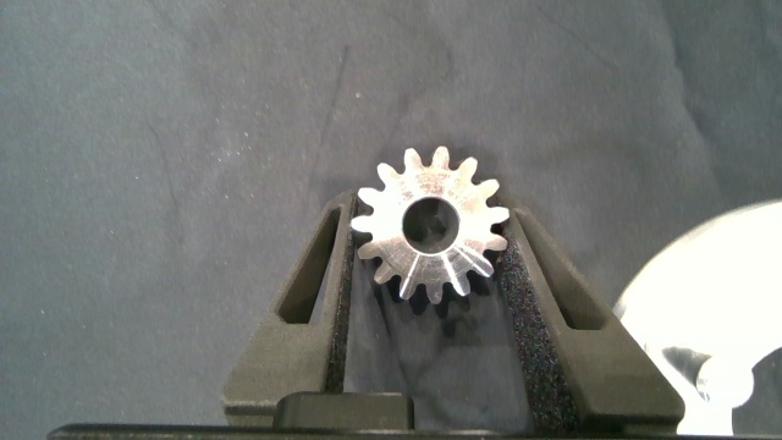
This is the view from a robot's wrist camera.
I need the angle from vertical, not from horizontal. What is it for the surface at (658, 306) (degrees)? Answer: 87
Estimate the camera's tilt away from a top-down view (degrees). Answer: 5
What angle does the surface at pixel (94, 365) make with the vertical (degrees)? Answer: 90
